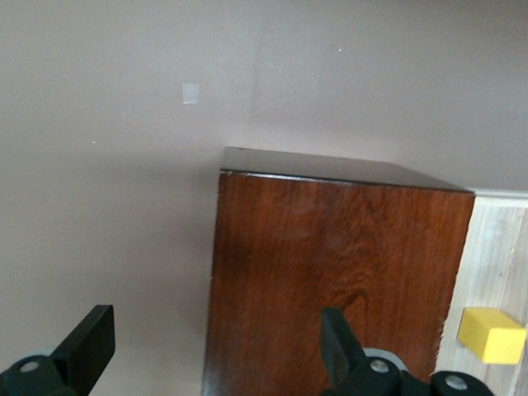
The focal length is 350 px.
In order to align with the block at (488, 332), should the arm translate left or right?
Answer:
Right
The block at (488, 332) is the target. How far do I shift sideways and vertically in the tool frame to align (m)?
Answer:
Right 0.319 metres; down 0.149 metres
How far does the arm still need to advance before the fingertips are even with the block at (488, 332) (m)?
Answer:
0.259 metres
